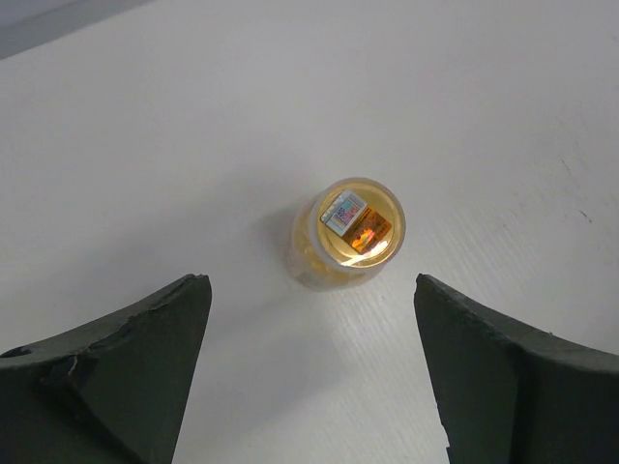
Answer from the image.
- The vial, relative to the gripper: left side or right side?
- Right.
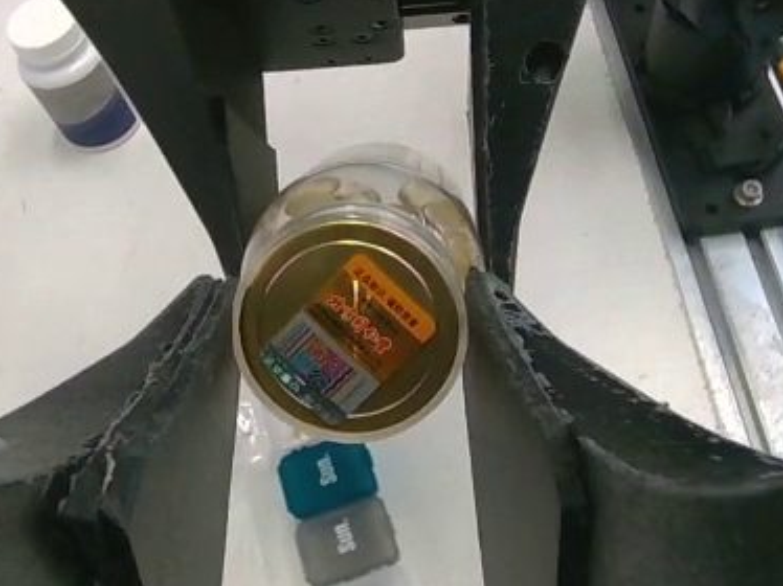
- The white cap, relative to the gripper: left side or right side?
- Left.
